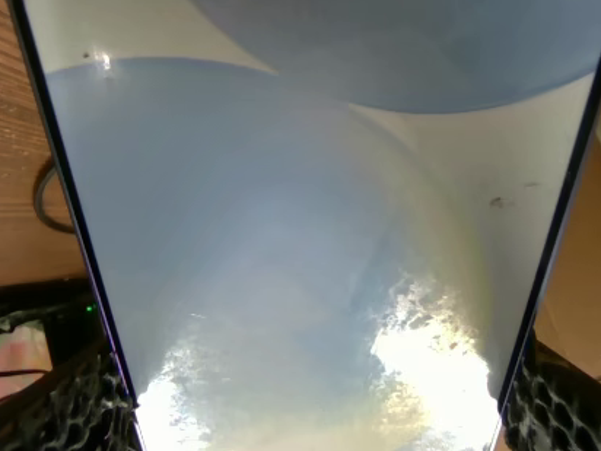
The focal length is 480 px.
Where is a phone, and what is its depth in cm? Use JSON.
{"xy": [320, 89], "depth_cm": 6.4}
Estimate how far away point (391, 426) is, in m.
0.095
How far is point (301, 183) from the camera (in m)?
0.070
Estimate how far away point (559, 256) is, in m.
0.937
